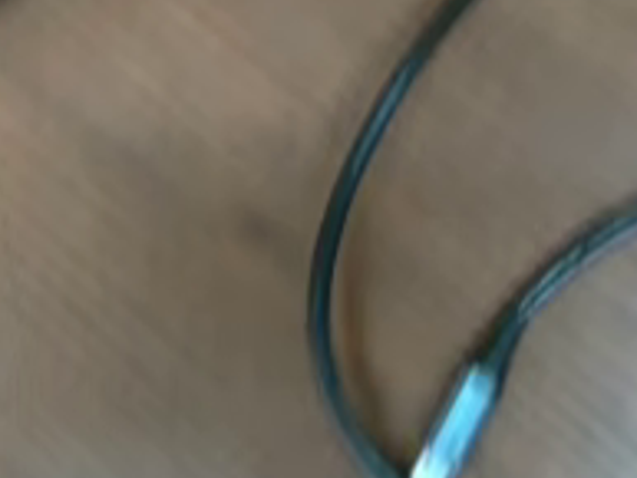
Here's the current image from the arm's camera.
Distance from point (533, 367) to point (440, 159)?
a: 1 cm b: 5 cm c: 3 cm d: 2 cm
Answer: b
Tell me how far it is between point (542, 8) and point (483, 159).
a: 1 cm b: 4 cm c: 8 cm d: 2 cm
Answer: b
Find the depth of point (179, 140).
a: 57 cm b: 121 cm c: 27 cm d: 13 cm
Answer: c
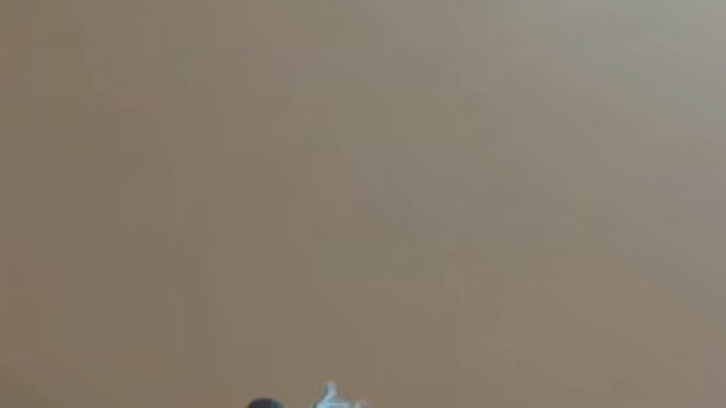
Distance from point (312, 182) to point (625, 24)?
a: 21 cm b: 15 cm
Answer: b
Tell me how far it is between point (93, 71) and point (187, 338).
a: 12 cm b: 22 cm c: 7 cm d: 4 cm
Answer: a
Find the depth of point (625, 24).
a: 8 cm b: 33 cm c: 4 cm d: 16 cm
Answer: b
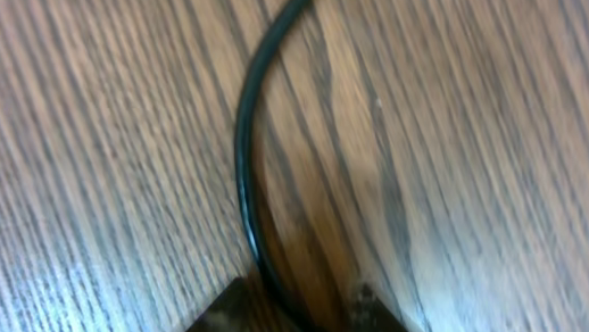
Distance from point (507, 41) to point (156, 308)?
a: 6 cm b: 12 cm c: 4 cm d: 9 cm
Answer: b
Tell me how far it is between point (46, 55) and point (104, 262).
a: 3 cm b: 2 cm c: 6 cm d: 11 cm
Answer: c
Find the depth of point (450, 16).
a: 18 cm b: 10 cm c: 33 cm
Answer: b
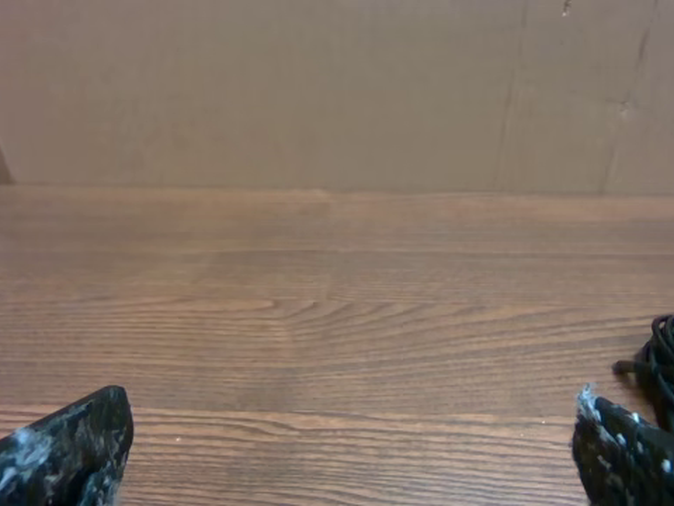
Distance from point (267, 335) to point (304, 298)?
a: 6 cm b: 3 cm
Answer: a
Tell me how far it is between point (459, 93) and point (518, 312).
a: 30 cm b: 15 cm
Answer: a
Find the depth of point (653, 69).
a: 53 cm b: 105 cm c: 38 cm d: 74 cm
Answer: a
